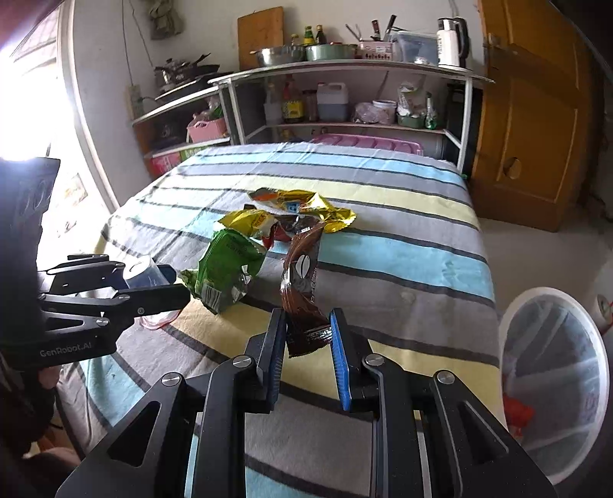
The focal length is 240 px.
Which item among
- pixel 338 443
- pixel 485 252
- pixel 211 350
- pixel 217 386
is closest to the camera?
pixel 217 386

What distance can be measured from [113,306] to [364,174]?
325mm

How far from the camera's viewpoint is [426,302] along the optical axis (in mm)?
157

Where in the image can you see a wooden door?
[536,115]

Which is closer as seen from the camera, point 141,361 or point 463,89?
point 141,361

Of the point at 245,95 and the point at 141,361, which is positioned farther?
the point at 245,95

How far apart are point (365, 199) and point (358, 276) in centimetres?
12.2

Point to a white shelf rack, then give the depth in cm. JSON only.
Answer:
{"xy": [345, 73], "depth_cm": 98.4}

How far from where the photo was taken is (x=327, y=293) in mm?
176

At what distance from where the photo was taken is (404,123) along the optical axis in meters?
0.975

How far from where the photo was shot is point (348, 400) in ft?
0.216

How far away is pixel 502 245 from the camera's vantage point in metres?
0.855

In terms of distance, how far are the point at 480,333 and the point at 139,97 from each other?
1.707 metres

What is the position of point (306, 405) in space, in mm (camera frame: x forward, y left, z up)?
(117, -1, -85)

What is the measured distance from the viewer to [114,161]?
942 mm

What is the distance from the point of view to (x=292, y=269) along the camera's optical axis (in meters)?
0.131

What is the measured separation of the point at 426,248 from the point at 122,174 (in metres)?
1.536

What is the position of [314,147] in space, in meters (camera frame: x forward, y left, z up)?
(0.413, -0.019, 0.208)

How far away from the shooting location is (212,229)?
0.845 feet
